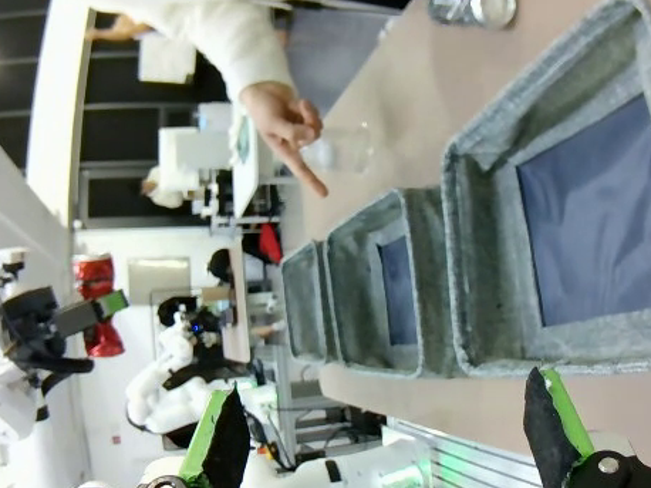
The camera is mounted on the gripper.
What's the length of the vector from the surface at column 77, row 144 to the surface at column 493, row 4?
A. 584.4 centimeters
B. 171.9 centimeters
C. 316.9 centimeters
A
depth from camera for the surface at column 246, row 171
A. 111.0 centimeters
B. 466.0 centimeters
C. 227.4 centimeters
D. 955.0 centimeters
C
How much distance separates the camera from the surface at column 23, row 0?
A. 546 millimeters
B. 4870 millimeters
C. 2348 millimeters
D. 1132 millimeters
B
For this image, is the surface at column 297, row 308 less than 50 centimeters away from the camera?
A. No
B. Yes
A
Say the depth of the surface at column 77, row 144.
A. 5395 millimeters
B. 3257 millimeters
A
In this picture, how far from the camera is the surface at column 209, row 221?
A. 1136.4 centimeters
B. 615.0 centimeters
B
